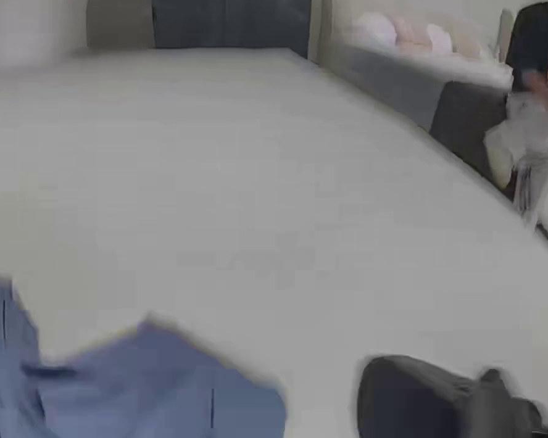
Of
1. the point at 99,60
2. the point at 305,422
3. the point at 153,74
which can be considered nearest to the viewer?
the point at 305,422

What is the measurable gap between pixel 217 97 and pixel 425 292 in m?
0.566

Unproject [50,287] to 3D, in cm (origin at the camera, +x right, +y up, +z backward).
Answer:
(-17.6, -5.9, -24.0)

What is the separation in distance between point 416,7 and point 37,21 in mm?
3145

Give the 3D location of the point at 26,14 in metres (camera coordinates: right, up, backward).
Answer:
(-1.762, 1.554, -1.843)

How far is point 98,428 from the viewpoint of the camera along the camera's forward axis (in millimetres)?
164

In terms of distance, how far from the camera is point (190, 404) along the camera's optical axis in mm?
192

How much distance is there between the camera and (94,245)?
290 mm

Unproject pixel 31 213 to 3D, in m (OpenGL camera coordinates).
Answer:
(-0.253, 0.002, -0.307)

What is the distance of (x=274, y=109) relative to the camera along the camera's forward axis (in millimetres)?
665

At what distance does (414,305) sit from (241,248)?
16.5 cm

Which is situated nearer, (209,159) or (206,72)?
(209,159)

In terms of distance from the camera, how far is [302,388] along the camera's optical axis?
0.717ft

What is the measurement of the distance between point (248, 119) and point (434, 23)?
118.48 inches

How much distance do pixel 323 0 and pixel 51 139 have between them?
9.135 feet

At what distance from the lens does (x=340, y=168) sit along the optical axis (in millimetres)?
486

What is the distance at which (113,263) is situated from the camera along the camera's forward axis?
277mm

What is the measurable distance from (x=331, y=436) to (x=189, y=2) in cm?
282.5

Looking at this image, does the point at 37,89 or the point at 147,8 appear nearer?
the point at 37,89

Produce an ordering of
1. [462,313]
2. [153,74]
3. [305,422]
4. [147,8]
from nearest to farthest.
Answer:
[305,422]
[462,313]
[153,74]
[147,8]

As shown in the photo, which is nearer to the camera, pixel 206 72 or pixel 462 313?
pixel 462 313

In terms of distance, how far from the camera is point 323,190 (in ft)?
1.410

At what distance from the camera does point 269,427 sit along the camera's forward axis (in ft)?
0.625
